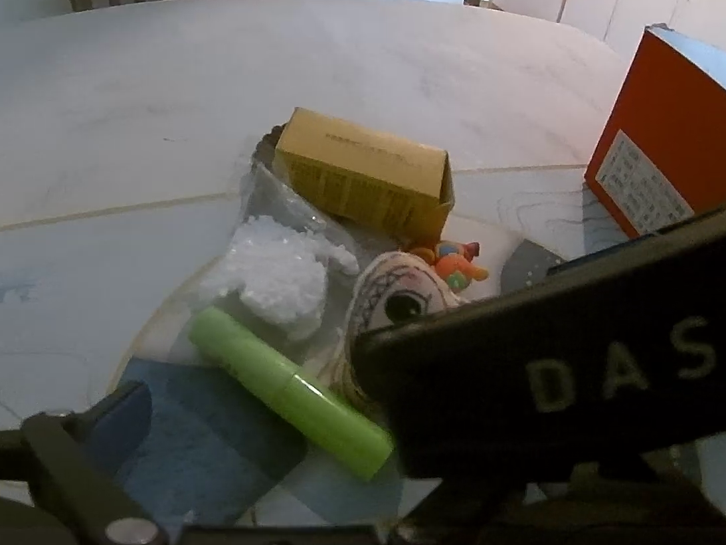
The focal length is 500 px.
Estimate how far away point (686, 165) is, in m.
0.185
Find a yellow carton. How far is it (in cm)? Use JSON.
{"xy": [391, 184], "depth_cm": 18.0}
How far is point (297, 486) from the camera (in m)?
0.143
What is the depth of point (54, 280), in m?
0.185
